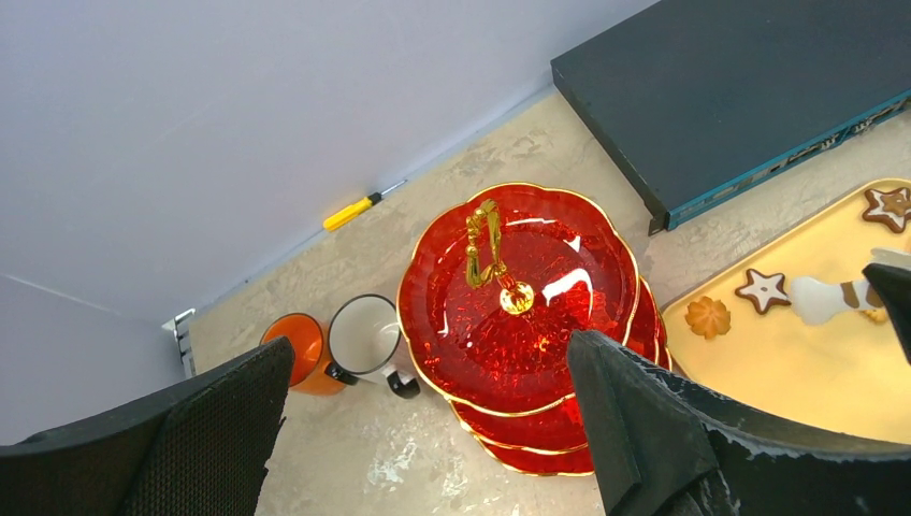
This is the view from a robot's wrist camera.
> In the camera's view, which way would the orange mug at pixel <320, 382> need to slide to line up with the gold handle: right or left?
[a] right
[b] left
[a]
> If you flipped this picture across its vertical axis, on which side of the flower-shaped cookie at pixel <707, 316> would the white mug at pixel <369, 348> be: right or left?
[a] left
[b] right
[b]
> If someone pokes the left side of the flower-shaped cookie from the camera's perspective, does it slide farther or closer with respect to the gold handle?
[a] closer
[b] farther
[b]
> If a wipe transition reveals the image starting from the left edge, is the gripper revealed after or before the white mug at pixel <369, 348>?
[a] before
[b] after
[b]
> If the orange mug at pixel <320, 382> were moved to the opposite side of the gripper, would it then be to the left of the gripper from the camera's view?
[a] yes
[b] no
[b]
